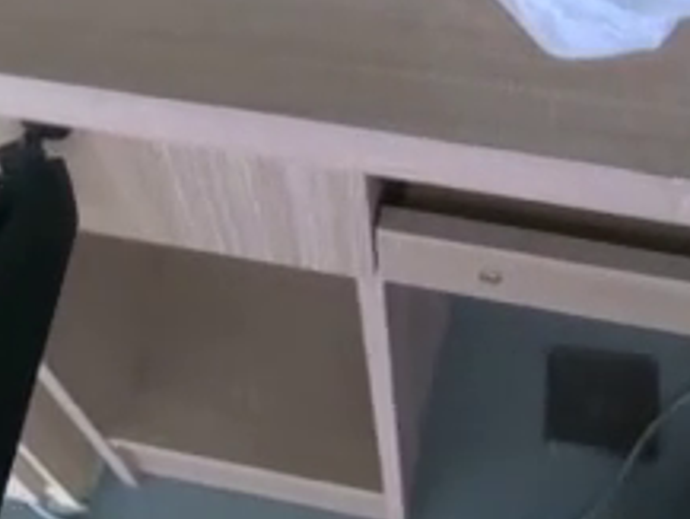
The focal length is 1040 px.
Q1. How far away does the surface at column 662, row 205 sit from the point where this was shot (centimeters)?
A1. 39.0 centimeters

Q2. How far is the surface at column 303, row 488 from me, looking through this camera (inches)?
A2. 38.4 inches

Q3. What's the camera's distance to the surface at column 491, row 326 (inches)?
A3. 45.0 inches

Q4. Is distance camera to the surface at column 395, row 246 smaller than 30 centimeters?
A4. no

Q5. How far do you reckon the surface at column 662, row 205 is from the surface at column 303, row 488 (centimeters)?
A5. 65.0 centimeters

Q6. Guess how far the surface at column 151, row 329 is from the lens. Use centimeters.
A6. 102.6 centimeters

